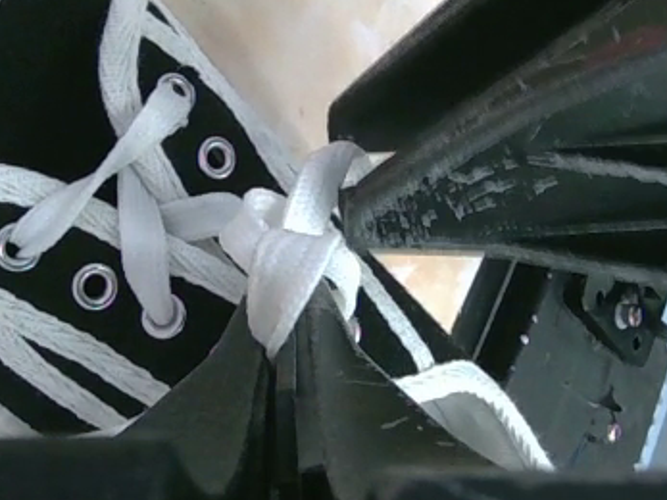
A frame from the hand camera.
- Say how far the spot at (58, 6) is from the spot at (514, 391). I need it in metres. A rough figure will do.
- 0.25 m
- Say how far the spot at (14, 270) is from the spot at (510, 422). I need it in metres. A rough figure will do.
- 0.12 m
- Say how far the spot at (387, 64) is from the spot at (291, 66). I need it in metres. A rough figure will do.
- 0.09 m
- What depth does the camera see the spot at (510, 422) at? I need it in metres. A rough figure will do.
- 0.20 m
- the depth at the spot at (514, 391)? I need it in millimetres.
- 339 mm
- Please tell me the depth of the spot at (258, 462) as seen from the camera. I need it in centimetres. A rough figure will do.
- 7 cm
